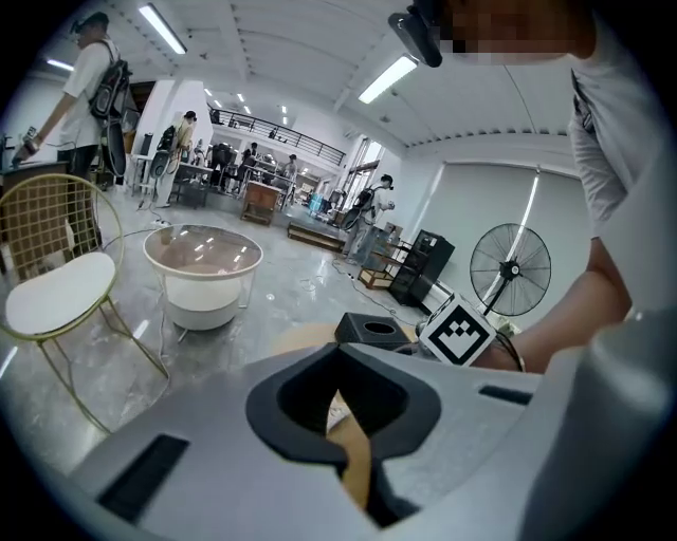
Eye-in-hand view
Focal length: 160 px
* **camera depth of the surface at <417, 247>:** 2.10 metres
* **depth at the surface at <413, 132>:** 2.51 metres
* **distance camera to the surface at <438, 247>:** 1.84 metres
